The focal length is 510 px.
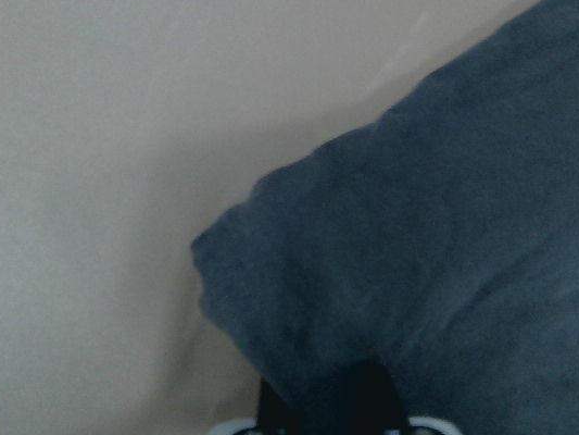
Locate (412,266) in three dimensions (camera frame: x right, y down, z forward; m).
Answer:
(0.041, 0.016, 0.169)

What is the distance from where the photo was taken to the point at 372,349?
160 mm

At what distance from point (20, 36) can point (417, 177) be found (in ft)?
0.44

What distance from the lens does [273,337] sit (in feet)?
0.51

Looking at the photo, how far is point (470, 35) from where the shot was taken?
0.20m

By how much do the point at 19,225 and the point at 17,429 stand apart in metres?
0.06

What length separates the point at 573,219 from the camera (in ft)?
0.59

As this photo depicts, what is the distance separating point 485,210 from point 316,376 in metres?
0.08

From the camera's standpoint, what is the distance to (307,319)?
15.9 cm

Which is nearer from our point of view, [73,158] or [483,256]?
[73,158]

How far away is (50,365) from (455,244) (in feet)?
0.43

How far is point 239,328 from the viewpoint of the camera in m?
0.15

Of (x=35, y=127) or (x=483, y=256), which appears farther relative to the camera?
(x=483, y=256)

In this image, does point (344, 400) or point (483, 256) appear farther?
point (483, 256)

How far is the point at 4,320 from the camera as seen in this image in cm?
14.2

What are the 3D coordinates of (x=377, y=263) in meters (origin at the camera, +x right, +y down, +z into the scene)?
(0.029, 0.015, 0.168)

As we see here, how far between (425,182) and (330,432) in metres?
0.09

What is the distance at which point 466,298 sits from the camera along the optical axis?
16.9cm

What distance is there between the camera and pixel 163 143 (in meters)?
0.16

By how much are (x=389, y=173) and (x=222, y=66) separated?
67mm

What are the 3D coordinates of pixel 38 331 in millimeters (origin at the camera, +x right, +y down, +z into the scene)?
(-71, 32, 144)
